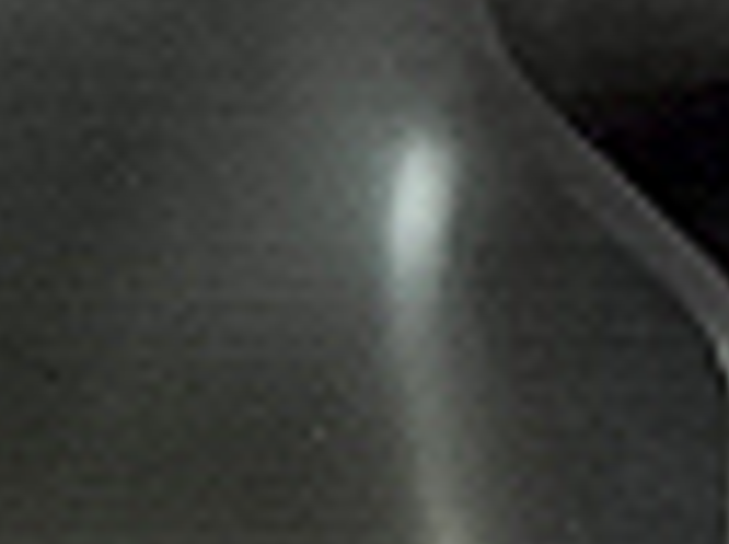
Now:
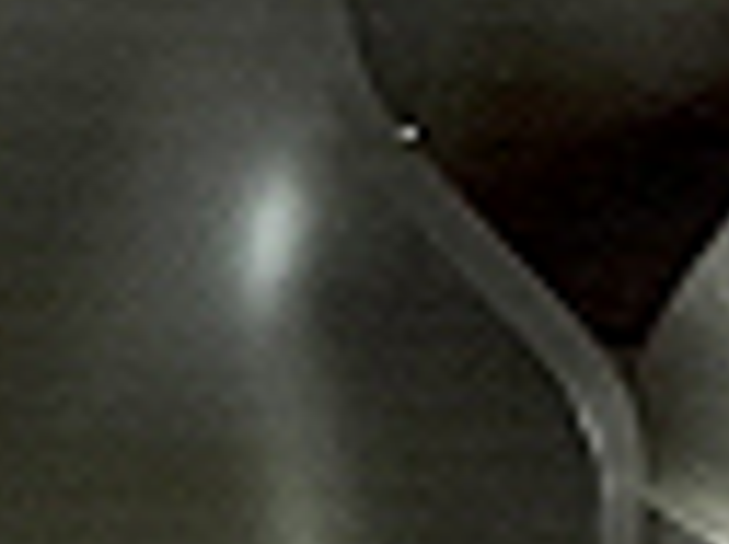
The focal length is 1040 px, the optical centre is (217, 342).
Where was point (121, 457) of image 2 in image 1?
[275, 403]
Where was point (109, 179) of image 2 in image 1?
[265, 142]
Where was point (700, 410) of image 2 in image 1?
out of view
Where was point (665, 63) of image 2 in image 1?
out of view
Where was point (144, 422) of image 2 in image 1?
[296, 370]
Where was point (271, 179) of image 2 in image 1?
[410, 140]
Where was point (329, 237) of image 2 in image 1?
[466, 193]
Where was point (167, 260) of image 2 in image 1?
[316, 218]
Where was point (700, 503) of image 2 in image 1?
out of view
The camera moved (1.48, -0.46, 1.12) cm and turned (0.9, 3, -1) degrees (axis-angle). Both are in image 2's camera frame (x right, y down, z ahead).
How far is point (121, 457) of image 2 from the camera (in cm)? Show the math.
Match in image 1: (275, 403)
Lens distortion: small
With the camera's turn undone = (275, 403) rotated by (-0.9, -3, 1) degrees = (219, 420)
Disparity in x = 219 - 121 = 98 px
Pixels from centre = 219 - 217 = 2 px
Depth = (focal length · move right - pixels from centre · move ahead) / disparity = (1040 · 1.48 - 2 · 1.12) / 98 = (1539.2 - 2.24) / 98 = 1536.96 / 98 = 15.7 cm
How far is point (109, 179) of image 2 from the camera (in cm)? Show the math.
Match in image 1: (265, 142)
Lens distortion: small
With the camera's turn undone = (265, 142) rotated by (-0.9, -3, 1) degrees = (214, 159)
Disparity in x = 214 - 109 = 105 px
Pixels from centre = 214 - 217 = -3 px
Depth = (focal length · move right - pixels from centre · move ahead) / disparity = (1040 · 1.48 - (-3) · 1.12) / 105 = (1539.2 - (-3.36)) / 105 = 1542.56 / 105 = 14.7 cm
